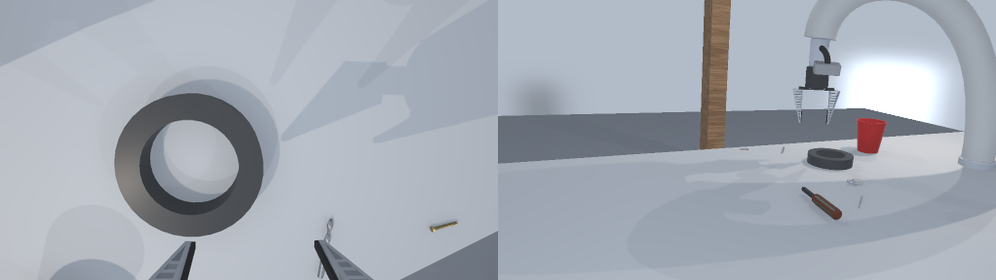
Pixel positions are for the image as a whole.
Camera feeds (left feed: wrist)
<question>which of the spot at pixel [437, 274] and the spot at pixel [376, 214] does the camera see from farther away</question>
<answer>The spot at pixel [437, 274].</answer>
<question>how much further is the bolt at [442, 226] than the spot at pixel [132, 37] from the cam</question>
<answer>1.3 in.</answer>
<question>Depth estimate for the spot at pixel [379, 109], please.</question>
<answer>8.8 in.</answer>
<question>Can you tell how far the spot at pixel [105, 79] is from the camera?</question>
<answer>8.5 in.</answer>
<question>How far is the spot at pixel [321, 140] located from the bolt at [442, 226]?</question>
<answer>5.4 in.</answer>
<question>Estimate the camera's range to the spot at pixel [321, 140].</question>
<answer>9.0 in.</answer>
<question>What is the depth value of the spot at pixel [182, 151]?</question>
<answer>9.0 in.</answer>
